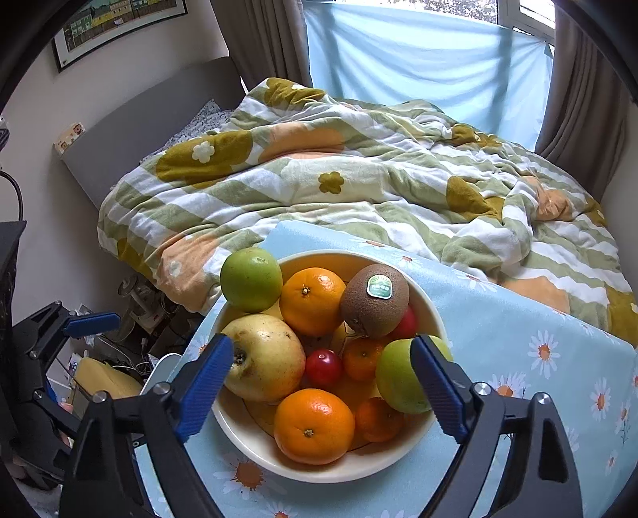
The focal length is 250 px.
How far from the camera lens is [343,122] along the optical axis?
0.643 meters

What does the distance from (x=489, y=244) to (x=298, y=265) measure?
0.383 metres

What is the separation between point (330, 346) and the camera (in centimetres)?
21.0

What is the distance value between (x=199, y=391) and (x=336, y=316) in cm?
13.1

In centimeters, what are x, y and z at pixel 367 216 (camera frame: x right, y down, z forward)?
(10.9, -12.7, 53.8)

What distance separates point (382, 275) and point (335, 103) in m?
0.799

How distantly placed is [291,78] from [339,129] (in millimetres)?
751

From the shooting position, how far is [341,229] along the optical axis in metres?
0.489

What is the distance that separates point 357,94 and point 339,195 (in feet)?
3.235

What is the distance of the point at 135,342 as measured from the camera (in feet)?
3.255

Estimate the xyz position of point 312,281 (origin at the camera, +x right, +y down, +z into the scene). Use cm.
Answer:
(-0.5, 0.7, 19.2)

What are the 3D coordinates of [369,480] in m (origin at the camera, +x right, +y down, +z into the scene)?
(0.041, 0.170, 0.143)

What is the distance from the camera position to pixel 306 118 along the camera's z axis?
0.680 metres

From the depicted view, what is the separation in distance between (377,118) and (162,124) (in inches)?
37.69

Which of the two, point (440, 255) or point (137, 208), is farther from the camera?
point (137, 208)

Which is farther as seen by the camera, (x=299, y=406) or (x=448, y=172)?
(x=448, y=172)

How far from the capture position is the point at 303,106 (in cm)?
71.1

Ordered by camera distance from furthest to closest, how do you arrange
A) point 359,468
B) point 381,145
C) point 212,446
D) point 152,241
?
1. point 381,145
2. point 152,241
3. point 212,446
4. point 359,468

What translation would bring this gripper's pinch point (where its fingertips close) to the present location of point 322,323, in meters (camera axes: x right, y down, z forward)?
(0.001, 0.003, 0.058)

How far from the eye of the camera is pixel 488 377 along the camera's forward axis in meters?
0.174

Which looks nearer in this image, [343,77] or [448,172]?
[448,172]

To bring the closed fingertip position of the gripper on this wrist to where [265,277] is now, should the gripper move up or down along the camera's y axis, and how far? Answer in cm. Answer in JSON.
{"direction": "up", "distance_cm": 3.2}

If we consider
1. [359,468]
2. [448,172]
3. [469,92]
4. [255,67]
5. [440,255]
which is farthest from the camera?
[255,67]

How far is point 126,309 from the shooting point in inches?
37.37

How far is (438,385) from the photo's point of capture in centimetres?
7.3

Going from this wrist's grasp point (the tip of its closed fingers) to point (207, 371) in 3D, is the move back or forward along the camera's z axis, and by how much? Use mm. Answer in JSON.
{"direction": "back", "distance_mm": 50}

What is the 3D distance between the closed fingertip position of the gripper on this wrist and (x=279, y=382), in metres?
0.054
